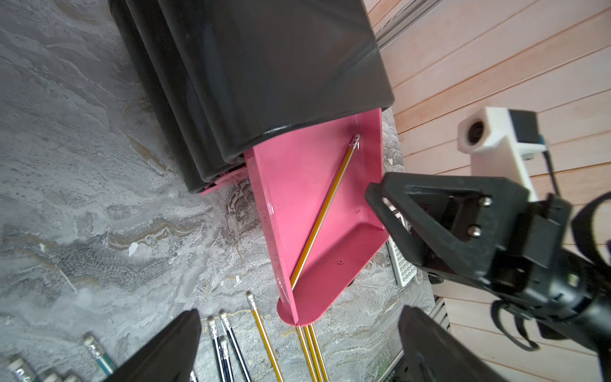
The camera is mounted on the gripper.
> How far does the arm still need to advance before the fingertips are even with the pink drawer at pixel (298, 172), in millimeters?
About 128 mm
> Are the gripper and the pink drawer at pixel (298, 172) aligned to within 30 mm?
Yes
